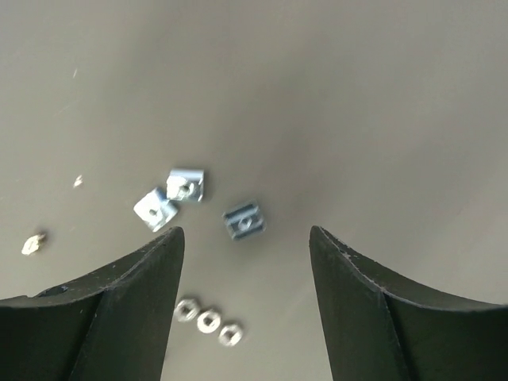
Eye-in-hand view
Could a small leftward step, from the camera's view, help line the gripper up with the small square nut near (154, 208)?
yes

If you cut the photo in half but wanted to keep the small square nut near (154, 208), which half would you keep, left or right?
left

